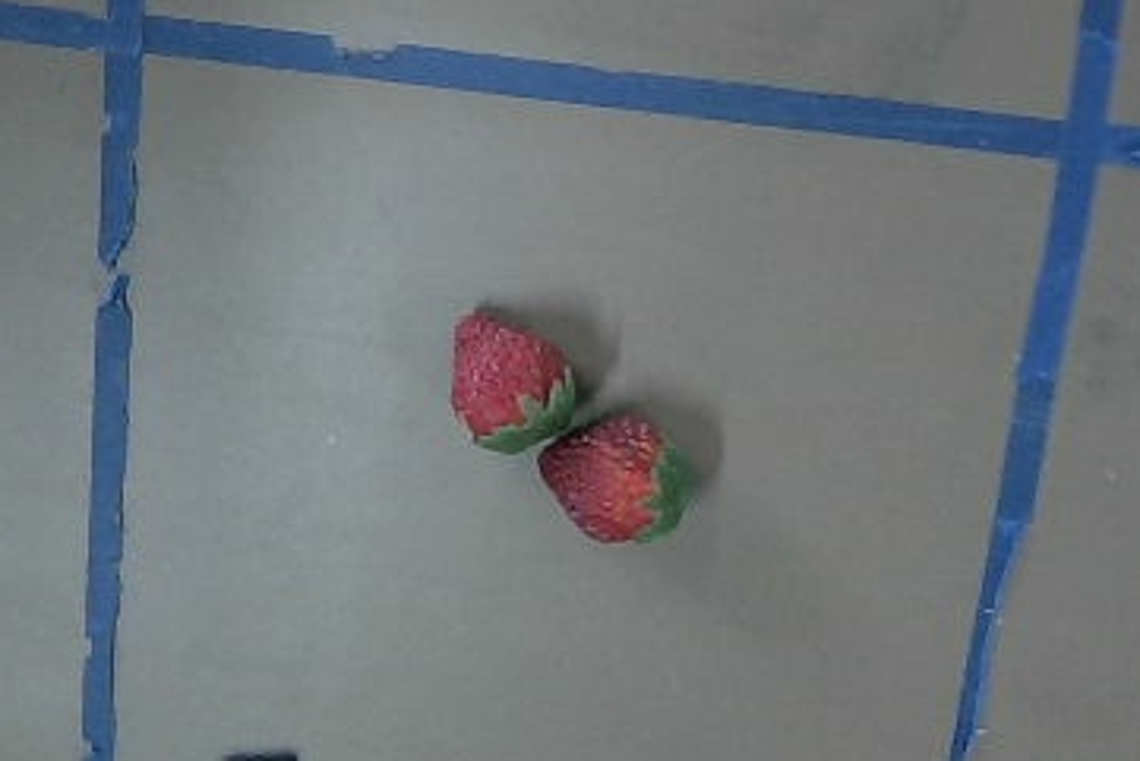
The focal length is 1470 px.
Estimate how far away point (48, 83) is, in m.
0.381
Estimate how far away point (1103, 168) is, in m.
0.367
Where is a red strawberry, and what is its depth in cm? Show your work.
Position in the image: (614, 475)
Edges: (583, 426), (659, 535)
Apparent span = √((659 − 583)² + (535 − 426)²) = 133 px
True span ≈ 3.3 cm
Depth = focal length × true span ÷ apparent span = 1470 × 3.3 ÷ 133 = 36.5 cm
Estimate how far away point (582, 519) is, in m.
0.368
